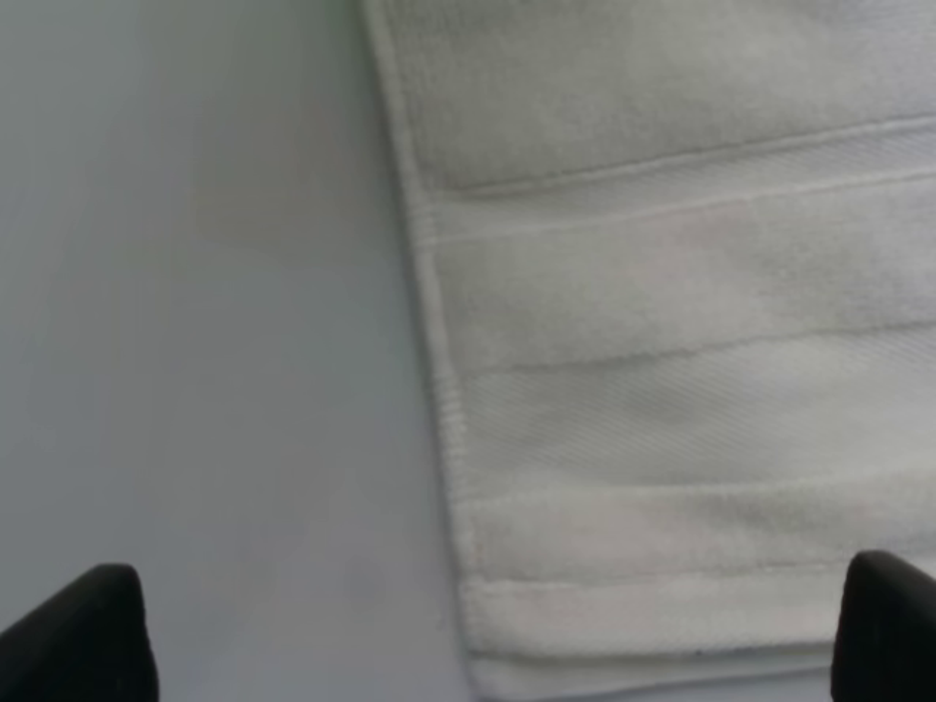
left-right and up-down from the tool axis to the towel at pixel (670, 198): Right 39 mm, up 34 mm.
